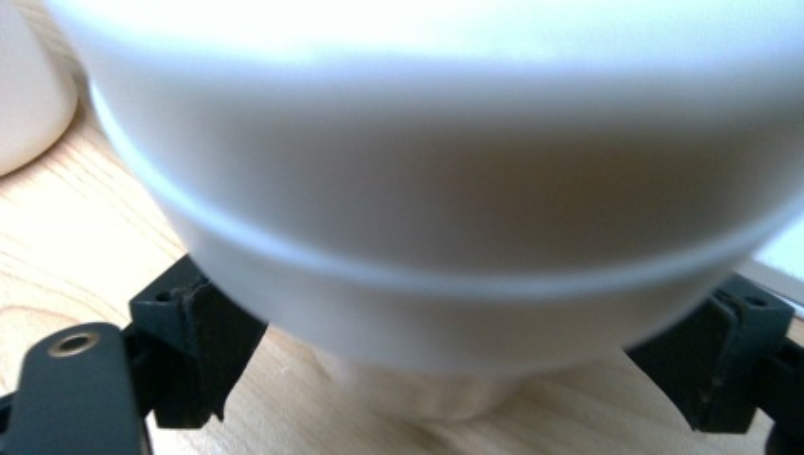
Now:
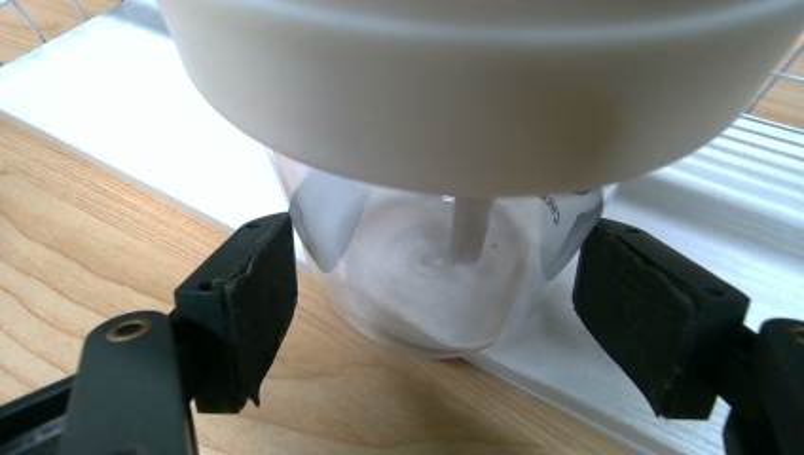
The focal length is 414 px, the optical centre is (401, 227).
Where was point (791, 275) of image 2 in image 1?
out of view
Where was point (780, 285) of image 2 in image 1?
out of view
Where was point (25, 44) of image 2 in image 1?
out of view
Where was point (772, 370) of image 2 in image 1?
on the gripper
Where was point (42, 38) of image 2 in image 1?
out of view
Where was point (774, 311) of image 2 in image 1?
out of view
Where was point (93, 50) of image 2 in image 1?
out of view
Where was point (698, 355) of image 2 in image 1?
on the gripper
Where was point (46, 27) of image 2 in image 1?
out of view
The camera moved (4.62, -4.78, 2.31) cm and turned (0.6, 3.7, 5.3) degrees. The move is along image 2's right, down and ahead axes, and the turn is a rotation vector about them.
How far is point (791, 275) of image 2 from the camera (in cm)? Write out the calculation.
Match in image 1: out of view, so can't triangulate
Depth by eye: about 13.3 cm
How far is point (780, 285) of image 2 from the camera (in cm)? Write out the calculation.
Match in image 1: out of view, so can't triangulate
Depth by eye: about 13.1 cm
